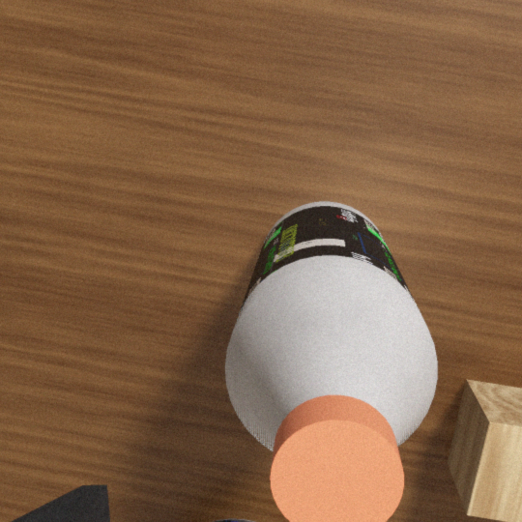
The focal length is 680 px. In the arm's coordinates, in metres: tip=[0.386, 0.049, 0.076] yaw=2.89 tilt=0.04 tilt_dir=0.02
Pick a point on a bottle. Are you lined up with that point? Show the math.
Bottle: at (331, 363)
Going straight down, the gripper lands at: (343, 448)
Offset right in the image ≈ -0.001 m
Offset up in the image ≈ 0.009 m
Image right, in the arm's axes = (cos(yaw), sin(yaw)) = (cos(2.89), sin(2.89)) = (-0.969, 0.249)
Image up, in the arm's axes = (-sin(yaw), cos(yaw)) = (-0.249, -0.969)
Move = offset right * image right + offset up * image up = -0.001 * (-0.969, 0.249) + 0.009 * (-0.249, -0.969) = (-0.001, -0.009) m
New position = tip + move = (0.386, 0.049) + (-0.001, -0.009) = (0.385, 0.040) m
Length of the move = sqrt((-0.001)^2 + (-0.009)^2) = 0.009 m
Lined up (within 0.02 m)? 0.009 < 0.02, so yes
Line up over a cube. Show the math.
Cube: at (518, 454)
Going straight down, the gripper lands at: (343, 448)
Offset right in the image ≈ 0.087 m
Offset up in the image ≈ -0.087 m
Image right, in the arm's axes = (cos(yaw), sin(yaw)) = (cos(2.89), sin(2.89)) = (-0.969, 0.249)
Image up, in the arm's axes = (-sin(yaw), cos(yaw)) = (-0.249, -0.969)
Move = offset right * image right + offset up * image up = 0.087 * (-0.969, 0.249) + (-0.087) * (-0.249, -0.969) = (-0.063, 0.106) m
New position = tip + move = (0.386, 0.049) + (-0.063, 0.106) = (0.323, 0.155) m
Length of the move = sqrt((-0.063)^2 + 0.106^2) = 0.123 m
Already lined up (within 0.02 m)? 0.123 >= 0.02, so no
